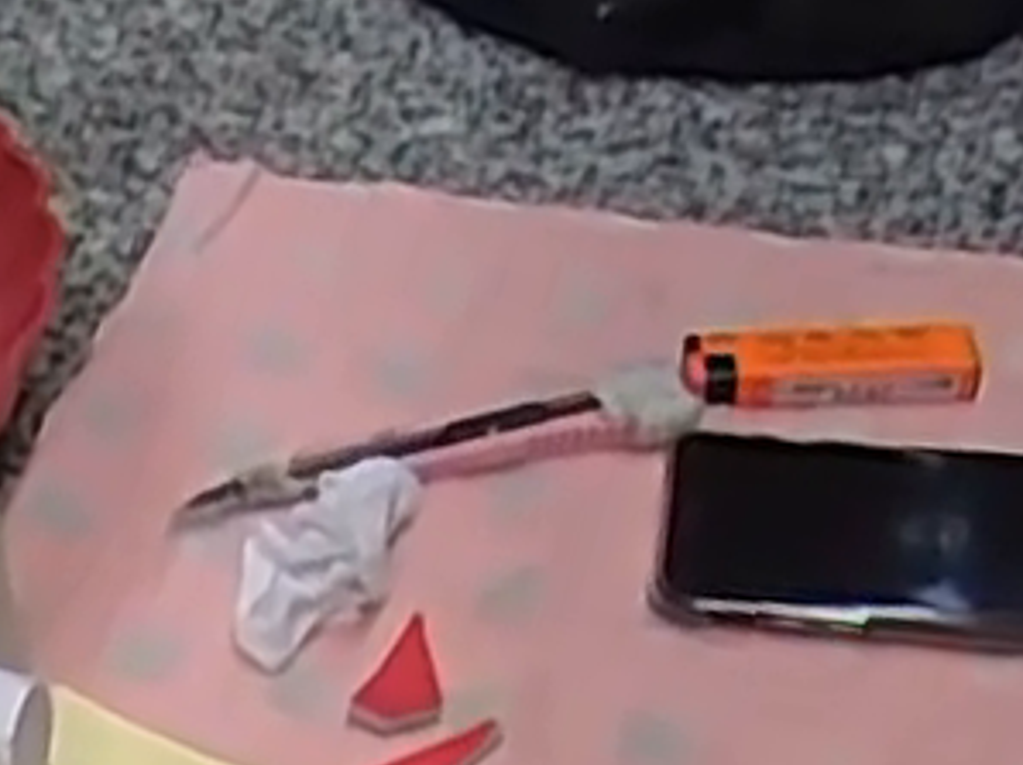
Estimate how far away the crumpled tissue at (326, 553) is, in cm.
55.9
